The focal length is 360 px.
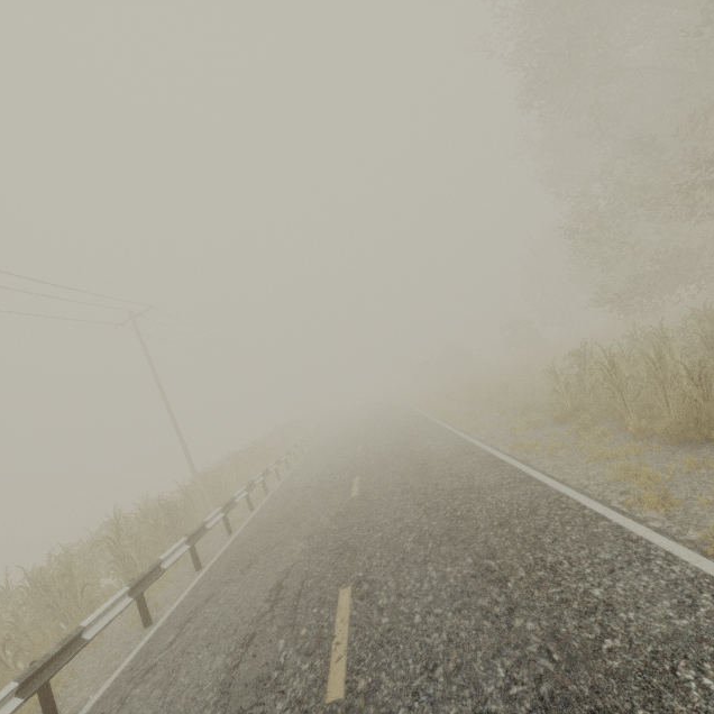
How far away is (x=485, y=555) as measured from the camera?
15.1 feet

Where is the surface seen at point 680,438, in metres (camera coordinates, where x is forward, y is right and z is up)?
(6.12, 5.50, -1.38)

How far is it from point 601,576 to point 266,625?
4.09 m

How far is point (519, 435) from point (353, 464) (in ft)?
18.7

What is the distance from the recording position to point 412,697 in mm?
2976

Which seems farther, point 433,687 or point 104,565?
point 104,565

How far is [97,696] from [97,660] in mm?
1764

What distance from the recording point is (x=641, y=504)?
475cm

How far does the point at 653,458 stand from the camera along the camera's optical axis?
6003 mm

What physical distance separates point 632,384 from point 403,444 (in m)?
7.16

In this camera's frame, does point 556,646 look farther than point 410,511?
No

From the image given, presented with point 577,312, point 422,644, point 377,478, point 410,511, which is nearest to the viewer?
point 422,644

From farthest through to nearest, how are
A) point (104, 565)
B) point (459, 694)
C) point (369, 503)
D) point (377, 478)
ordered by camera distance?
1. point (104, 565)
2. point (377, 478)
3. point (369, 503)
4. point (459, 694)

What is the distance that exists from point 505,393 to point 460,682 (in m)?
14.4

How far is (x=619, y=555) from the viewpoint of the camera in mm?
3844

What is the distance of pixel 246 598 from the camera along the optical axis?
19.1ft

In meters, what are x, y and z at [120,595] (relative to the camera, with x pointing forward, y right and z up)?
(6.01, -3.95, -3.99)

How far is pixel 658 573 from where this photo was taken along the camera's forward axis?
343 centimetres

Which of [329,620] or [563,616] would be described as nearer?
[563,616]

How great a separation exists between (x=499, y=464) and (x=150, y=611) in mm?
7911
